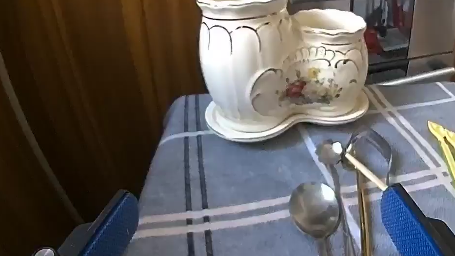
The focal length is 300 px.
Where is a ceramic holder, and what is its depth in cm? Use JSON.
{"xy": [282, 58], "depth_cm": 26.4}
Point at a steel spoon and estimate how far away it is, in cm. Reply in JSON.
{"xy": [316, 224], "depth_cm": 22.2}
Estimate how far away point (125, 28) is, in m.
0.450
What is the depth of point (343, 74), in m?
0.283
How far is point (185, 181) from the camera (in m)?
0.278
